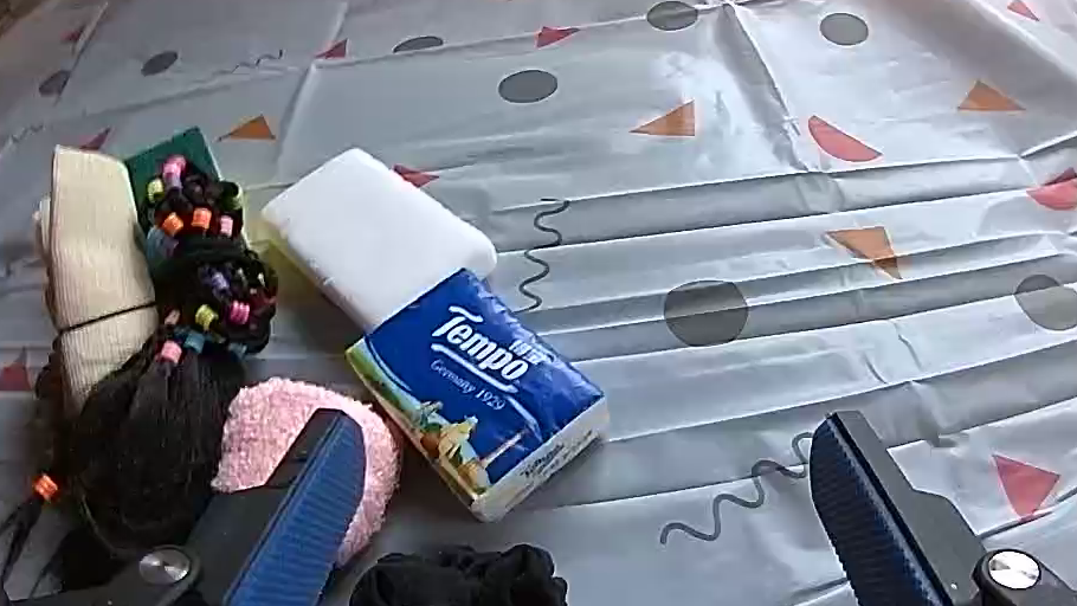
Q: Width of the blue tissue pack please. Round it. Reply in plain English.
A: It measures about 5 centimetres.
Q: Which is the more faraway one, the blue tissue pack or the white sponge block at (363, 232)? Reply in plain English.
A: It would be the white sponge block.
